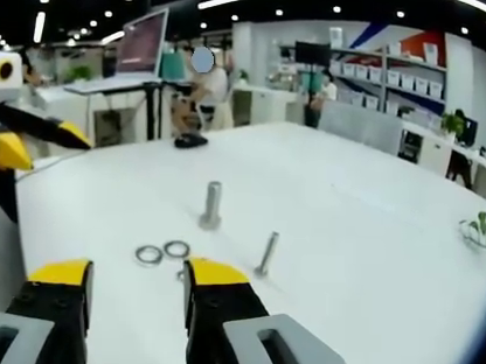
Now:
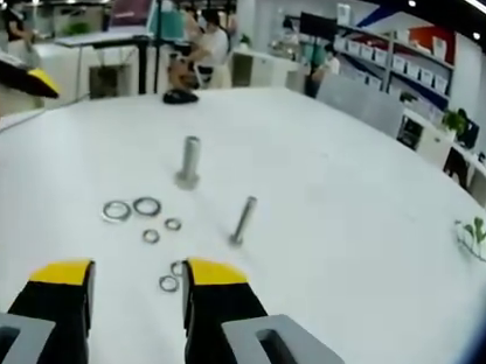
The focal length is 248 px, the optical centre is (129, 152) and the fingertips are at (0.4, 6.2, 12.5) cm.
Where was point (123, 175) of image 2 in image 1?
[146, 219]
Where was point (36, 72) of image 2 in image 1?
[67, 126]
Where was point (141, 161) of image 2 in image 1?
[164, 206]
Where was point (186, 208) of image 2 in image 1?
[212, 247]
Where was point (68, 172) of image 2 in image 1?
[95, 219]
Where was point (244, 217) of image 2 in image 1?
[269, 251]
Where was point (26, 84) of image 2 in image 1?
[55, 136]
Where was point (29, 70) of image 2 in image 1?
[59, 123]
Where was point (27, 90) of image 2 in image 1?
[59, 143]
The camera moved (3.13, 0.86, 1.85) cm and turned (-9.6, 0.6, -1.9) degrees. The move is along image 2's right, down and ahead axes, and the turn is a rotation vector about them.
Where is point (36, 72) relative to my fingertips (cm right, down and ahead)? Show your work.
Match in image 1: (67, 126)
Lens distortion: too large to triangulate
Estimated depth ≈ 26.1 cm
Right of the camera ≈ -10.7 cm
Down from the camera ≈ -9.1 cm
Offset = (right, down, depth) - fingertips = (-10.7, -9.1, 26.1) - (0.4, 6.2, 12.5) = (-11.1, -15.3, 13.6) cm
If I closed now, would that point be between the fingertips? no
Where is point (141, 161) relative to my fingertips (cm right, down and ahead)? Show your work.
Match in image 1: (164, 206)
Lens distortion: small
Corrected for the turn = (164, 206) rotated by (9.6, -0.6, 1.9) degrees = (160, 165)
Disparity in x = 160 - 141 = 19 px
Pixels from centre = 160 - 129 = 31 px
Depth = (focal length · move right - pixels from centre · move ahead) / disparity = (248 · 3.13 - 31 · 1.85) / 19 = (776.24 - 57.35) / 19 = 718.89 / 19 = 37.8 cm
Right of the camera = (x - centre x) · depth / focal length = (141 - 129) · 37.8 / 248 = 1.8 cm
Down from the camera = (y - centre y) · depth / focal length = (161 - 152) · 37.8 / 248 = 1.4 cm
Offset = (right, down, depth) - fingertips = (1.8, 1.4, 37.8) - (0.4, 6.2, 12.5) = (1.4, -4.8, 25.3) cm
If I closed now, would that point be between the fingertips? no
